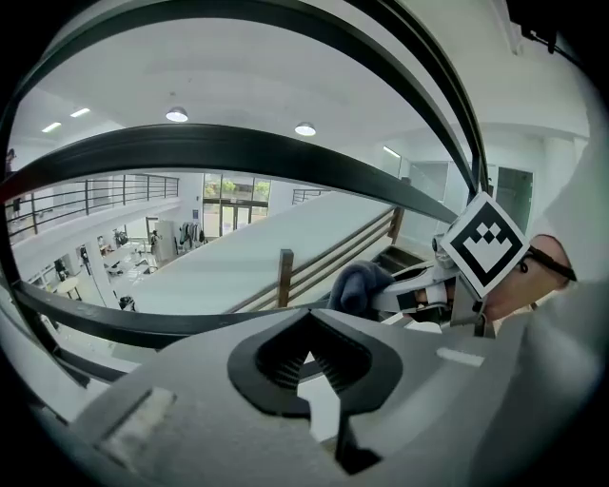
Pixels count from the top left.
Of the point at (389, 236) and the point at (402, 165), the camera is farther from the point at (402, 165).
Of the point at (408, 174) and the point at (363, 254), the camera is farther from the point at (408, 174).
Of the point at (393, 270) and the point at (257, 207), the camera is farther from the point at (257, 207).
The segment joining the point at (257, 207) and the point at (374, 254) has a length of 23 ft.
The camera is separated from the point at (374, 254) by 8 ft.
